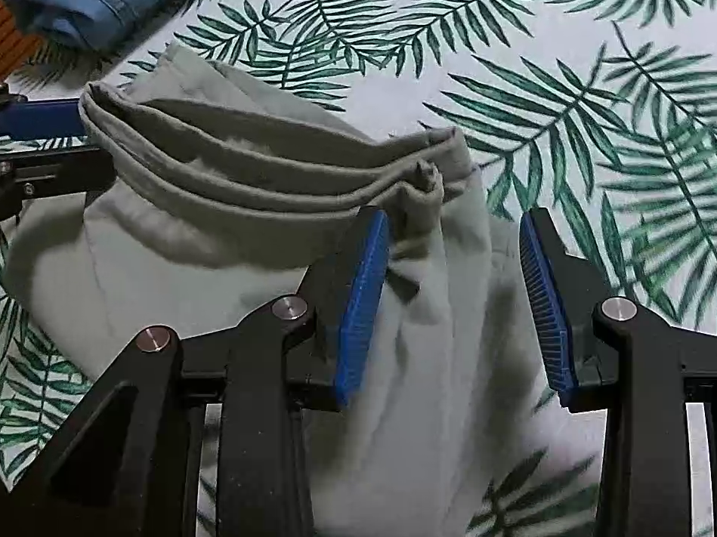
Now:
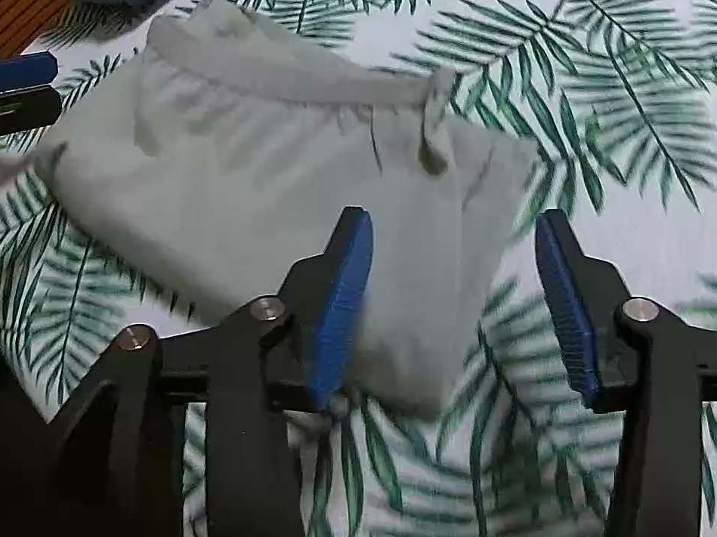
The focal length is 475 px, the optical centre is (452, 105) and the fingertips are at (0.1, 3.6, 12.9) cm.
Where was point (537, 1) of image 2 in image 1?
[570, 62]
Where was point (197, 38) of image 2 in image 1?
[160, 99]
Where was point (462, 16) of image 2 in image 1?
[479, 82]
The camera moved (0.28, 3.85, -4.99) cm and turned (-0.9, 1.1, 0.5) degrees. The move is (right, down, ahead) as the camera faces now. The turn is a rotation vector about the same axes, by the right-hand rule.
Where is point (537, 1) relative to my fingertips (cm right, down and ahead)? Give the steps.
Match in image 1: (570, 62)
Lens distortion: small
Corrected for the turn = (570, 62) rotated by (0.9, -1.1, -0.5) degrees = (560, 54)
Shift in y = 54 - 1 = 53 px
Pixels from centre = 54 - 105 = -51 px
Depth = (focal length * move down - pixels from centre * move ahead) / shift = (475 * 3.85 - (-51) * (-4.99)) / 53 = (1828.75 - 254.49) / 53 = 1574.26 / 53 = 29.7 cm
Right of the camera: about 5.5 cm
Down from the camera: about -6.7 cm
From the fingertips = (right, down, depth) - fingertips = (5.5, -6.7, 29.7) - (0.1, 3.6, 12.9) = (5.4, -10.3, 16.8) cm
Is that point where the fingertips would close? no
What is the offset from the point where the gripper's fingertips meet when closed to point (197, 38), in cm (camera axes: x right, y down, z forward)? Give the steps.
Match in image 1: (160, 99)
Lens distortion: too large to triangulate
Depth: about 23.5 cm
Right of the camera: about -14.2 cm
Down from the camera: about -3.7 cm
From the fingertips = (right, down, depth) - fingertips = (-14.2, -3.7, 23.5) - (0.1, 3.6, 12.9) = (-14.3, -7.3, 10.6) cm
Is that point where the fingertips would close? no
